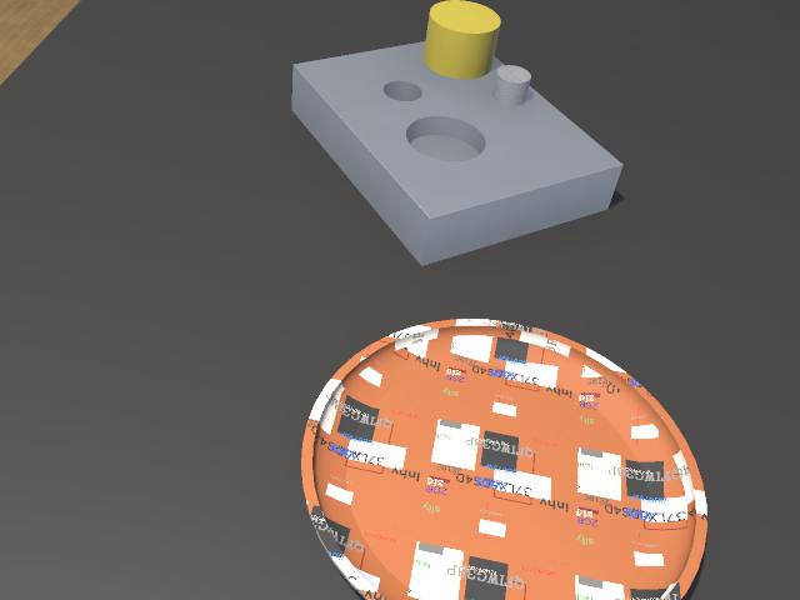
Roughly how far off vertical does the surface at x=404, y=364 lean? ~64°.
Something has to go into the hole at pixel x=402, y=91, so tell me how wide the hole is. ~27 mm.
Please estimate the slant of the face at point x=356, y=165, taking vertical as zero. ~0°.
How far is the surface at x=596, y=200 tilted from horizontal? ~90°.
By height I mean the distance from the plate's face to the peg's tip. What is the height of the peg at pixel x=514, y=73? ~18 mm.
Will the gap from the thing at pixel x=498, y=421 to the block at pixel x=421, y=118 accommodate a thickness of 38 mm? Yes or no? Yes.
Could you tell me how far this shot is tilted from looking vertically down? ~47°.
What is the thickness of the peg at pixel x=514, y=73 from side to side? ~23 mm.
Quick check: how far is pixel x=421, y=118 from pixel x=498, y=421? ~227 mm.
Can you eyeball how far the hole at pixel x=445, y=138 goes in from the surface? ~15 mm.
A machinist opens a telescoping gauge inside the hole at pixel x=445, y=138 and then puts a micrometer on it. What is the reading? ~51 mm.
